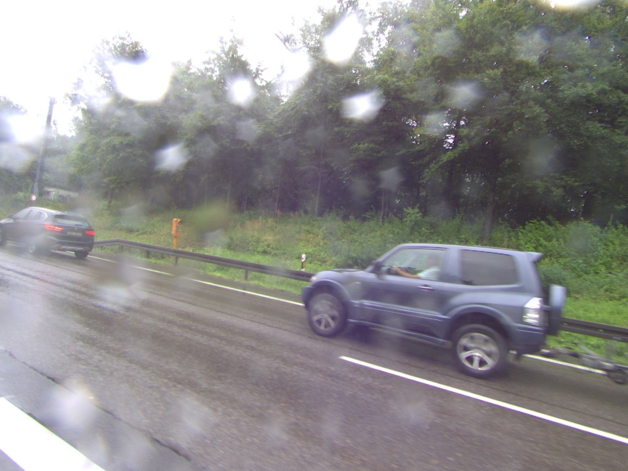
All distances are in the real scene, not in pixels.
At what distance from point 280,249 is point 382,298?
11531 mm

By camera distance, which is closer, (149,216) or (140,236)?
(140,236)

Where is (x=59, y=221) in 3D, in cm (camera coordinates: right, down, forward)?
(-839, -44, 1276)

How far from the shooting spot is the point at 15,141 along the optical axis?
62.0 metres

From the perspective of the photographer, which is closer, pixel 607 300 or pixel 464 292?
pixel 464 292

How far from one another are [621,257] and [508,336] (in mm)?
11297

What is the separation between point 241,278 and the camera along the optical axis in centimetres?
1450

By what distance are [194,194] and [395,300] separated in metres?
32.7

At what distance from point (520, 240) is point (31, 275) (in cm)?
1657

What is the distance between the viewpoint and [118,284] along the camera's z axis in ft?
30.9

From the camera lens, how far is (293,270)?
50.6 feet

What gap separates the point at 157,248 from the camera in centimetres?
1711

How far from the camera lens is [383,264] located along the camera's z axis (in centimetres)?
1453

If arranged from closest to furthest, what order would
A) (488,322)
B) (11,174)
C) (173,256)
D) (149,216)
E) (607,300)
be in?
(488,322), (607,300), (173,256), (149,216), (11,174)

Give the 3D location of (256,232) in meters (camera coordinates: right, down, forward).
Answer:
(-3.00, -0.13, 20.02)

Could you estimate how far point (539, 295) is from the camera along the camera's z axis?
5.29 m

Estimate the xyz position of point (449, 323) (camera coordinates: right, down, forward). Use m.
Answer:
(2.02, 1.27, 5.77)

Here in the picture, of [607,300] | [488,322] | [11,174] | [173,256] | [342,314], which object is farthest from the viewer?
[11,174]

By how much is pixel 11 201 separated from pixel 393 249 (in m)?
51.3

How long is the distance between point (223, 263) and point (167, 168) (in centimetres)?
1757

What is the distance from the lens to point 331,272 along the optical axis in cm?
1495

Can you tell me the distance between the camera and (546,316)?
5.15m

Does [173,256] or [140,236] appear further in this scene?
[140,236]
